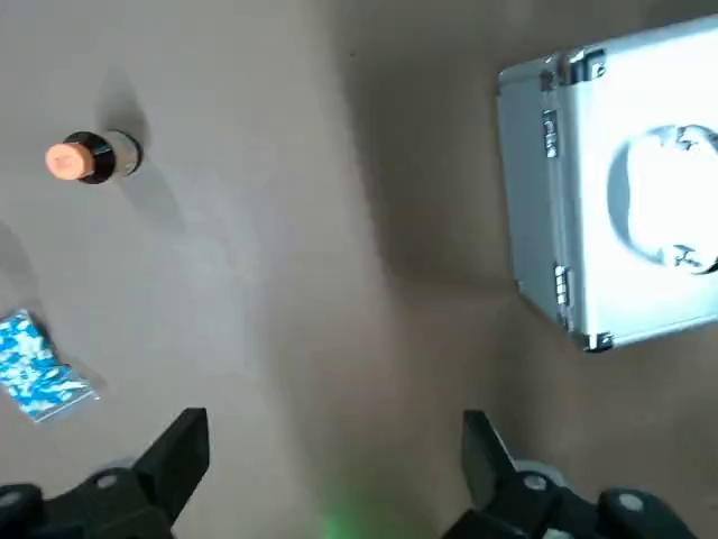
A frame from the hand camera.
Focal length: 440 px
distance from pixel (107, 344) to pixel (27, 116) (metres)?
0.251

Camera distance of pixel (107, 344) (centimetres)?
50.3

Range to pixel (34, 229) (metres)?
0.454

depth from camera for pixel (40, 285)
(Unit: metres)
0.474

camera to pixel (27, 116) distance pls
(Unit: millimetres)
419

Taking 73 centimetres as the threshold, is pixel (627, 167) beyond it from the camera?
no

